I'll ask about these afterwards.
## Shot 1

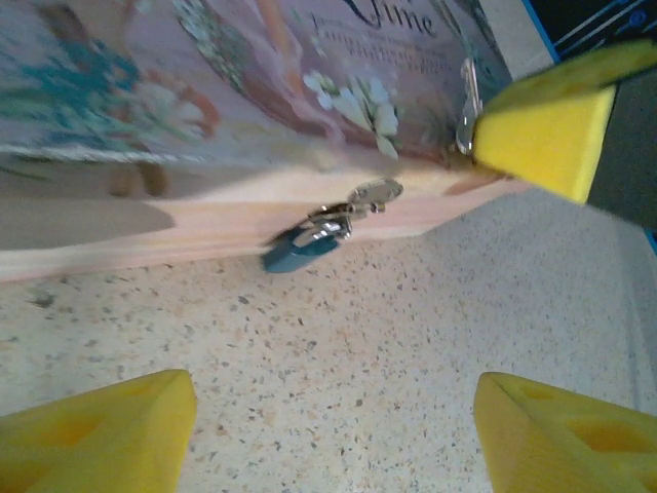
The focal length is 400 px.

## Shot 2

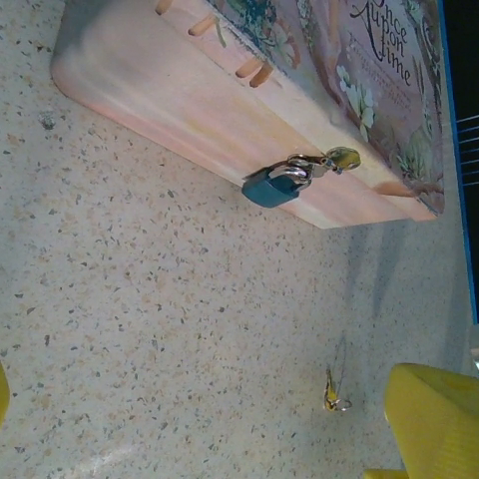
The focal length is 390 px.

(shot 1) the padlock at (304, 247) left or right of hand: left
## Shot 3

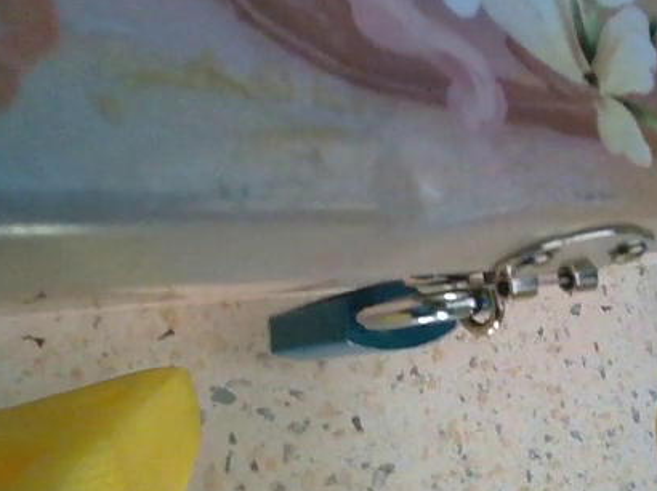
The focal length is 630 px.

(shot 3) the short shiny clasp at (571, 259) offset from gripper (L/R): right by 1.9 cm
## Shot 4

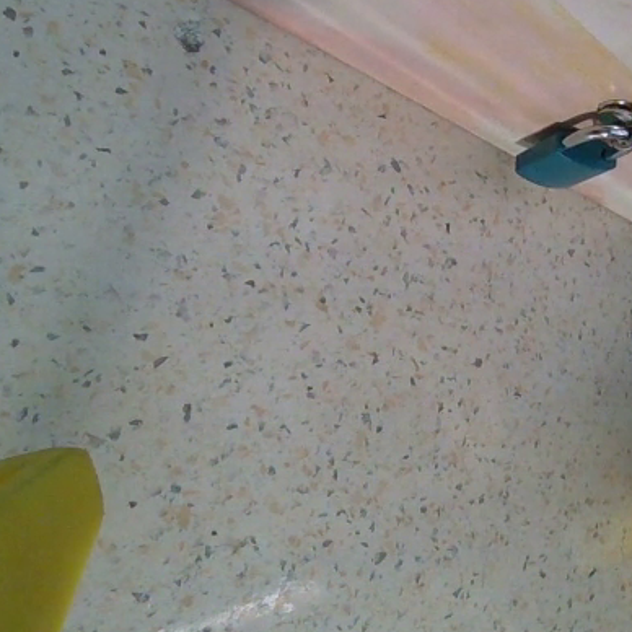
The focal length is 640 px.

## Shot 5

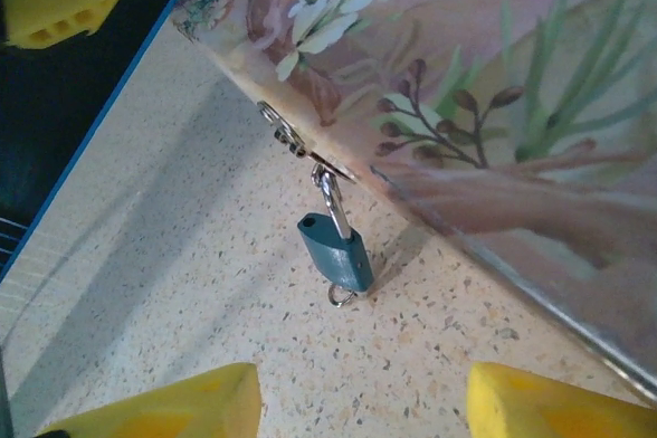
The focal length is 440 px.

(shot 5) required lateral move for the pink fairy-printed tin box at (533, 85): right
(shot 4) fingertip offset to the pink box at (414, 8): right by 0.1 cm; up by 5.5 cm; forward by 10.0 cm
